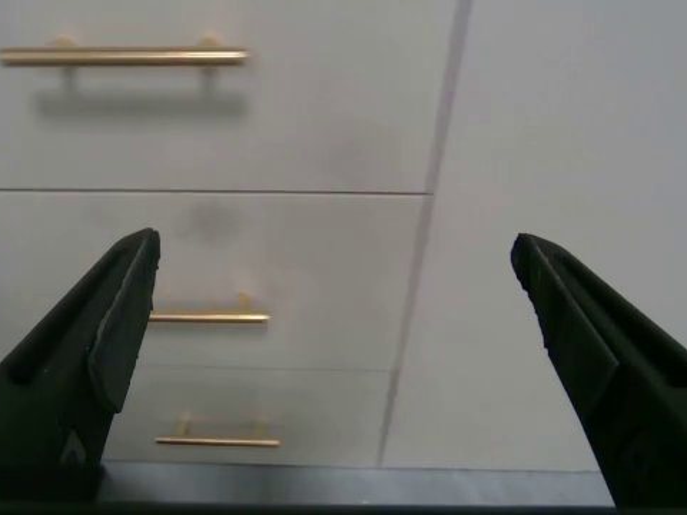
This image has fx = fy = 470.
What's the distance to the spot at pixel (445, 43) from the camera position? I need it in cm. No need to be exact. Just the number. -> 28
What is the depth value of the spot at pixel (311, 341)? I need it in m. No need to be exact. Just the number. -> 0.48
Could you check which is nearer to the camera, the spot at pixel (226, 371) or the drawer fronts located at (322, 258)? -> drawer fronts located at (322, 258)
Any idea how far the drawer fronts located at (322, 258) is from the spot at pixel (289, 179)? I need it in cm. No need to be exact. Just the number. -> 8
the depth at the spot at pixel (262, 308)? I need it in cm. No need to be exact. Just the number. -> 44
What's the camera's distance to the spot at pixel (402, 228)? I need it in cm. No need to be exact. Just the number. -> 38
